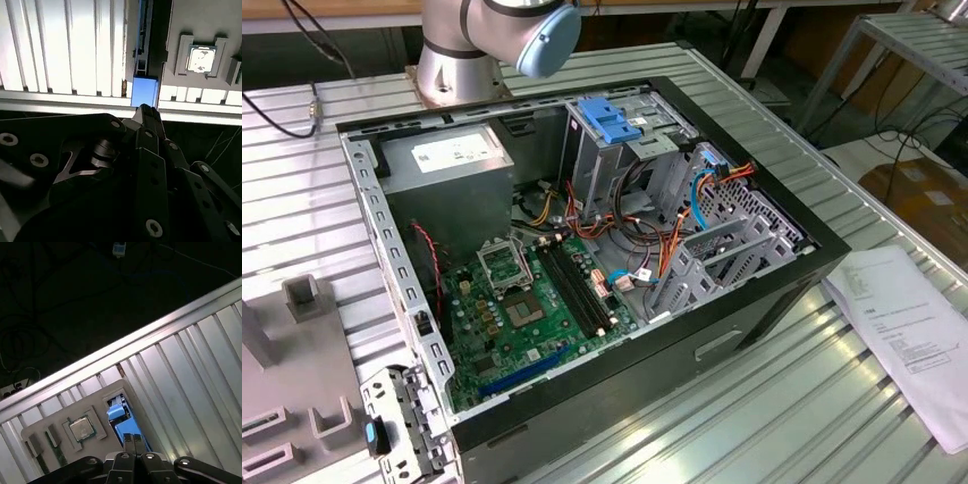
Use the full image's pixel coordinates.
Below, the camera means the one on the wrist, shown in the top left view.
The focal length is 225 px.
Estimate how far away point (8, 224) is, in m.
0.069
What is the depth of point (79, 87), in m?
0.354
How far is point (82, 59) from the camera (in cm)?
33.1
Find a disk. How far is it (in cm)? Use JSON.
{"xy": [144, 91], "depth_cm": 18.7}
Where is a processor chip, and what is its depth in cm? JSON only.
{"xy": [199, 58], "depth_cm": 30.3}
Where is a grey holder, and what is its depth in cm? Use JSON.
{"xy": [204, 23], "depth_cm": 28.9}
